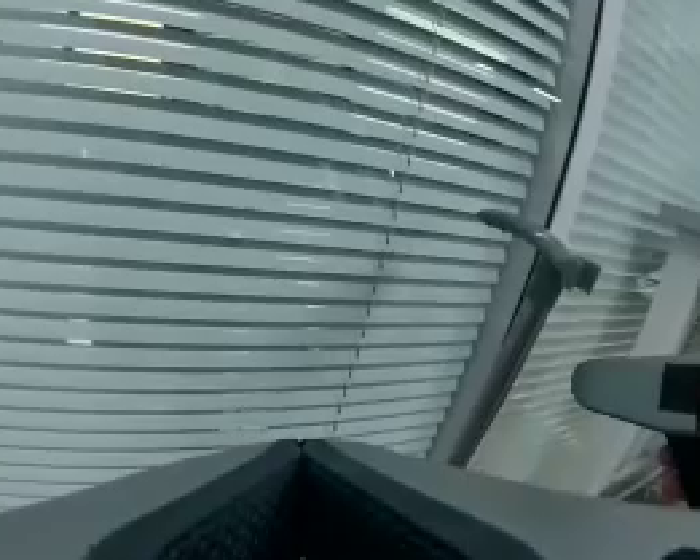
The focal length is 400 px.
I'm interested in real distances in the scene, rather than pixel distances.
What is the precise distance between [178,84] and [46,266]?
6.40 inches

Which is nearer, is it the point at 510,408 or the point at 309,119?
the point at 309,119

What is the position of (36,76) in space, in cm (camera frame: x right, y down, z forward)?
(-19.9, -12.8, 19.4)

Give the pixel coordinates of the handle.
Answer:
(518,341)

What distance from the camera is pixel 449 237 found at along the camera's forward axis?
0.383 metres

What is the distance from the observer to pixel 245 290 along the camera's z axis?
32.0 cm

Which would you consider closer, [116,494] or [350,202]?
[116,494]

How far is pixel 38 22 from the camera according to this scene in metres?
0.181

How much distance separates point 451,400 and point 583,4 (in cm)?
46.1

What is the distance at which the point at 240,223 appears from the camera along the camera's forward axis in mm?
296

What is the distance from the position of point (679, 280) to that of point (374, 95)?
0.456 meters

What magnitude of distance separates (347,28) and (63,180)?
0.231 metres

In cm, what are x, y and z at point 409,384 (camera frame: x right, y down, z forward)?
(6.6, 11.6, 44.4)

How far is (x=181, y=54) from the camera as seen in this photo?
0.754 feet

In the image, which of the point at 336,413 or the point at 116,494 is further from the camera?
the point at 336,413

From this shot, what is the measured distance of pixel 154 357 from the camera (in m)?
0.308

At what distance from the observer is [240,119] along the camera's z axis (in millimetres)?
265

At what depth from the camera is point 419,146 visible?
33.0 centimetres
